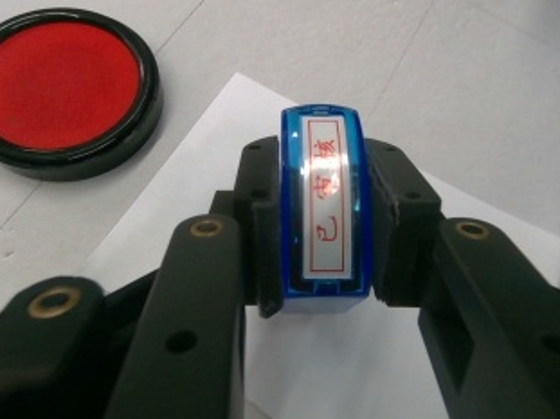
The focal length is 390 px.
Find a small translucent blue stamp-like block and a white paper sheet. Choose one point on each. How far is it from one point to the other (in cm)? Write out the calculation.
Small translucent blue stamp-like block: at (325, 166), depth ≈ 9.6 cm
White paper sheet: at (341, 369), depth ≈ 12.8 cm
Difference across the image ≈ 6.4 cm
Depth difference = 12.8 - 9.6 = 3.2 cm
Total distance = sqrt(difference across the image^2 + depth difference^2) = sqrt(6.4^2 + 3.2^2) = 7.2 cm
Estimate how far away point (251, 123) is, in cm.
15.7
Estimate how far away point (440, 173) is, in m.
0.16
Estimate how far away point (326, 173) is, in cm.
9.5
